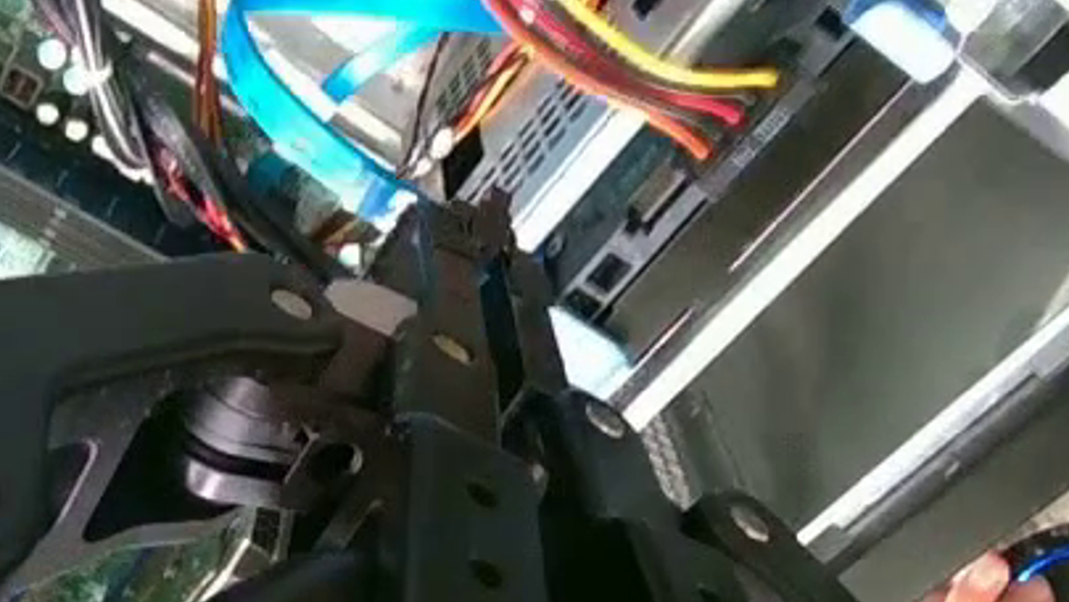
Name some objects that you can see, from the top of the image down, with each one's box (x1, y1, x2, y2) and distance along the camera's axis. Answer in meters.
1. blue flat cable: [322, 26, 438, 103]; 0.258 m
2. black cable bundle: [132, 77, 343, 283]; 0.263 m

